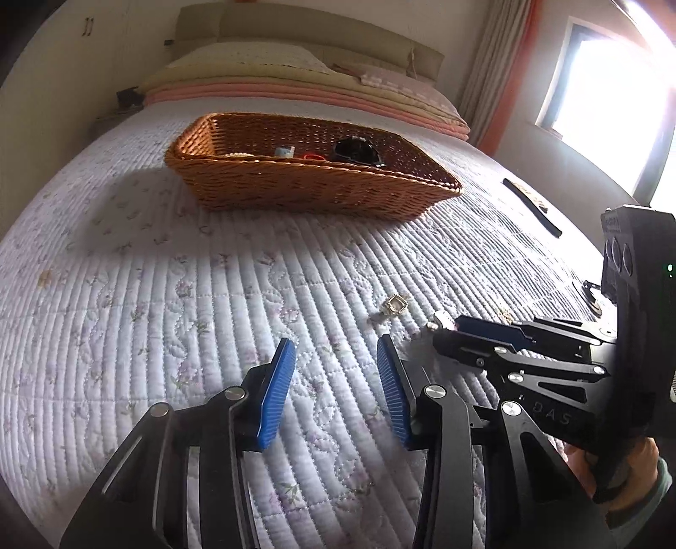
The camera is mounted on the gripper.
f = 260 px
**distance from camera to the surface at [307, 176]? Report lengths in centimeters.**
19.0

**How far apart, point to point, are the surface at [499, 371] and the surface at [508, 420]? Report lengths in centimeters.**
5.5

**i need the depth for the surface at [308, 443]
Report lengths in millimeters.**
107

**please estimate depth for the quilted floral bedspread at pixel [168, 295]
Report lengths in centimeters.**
14.3

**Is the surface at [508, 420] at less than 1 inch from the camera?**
no

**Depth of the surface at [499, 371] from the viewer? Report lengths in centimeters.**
10.6

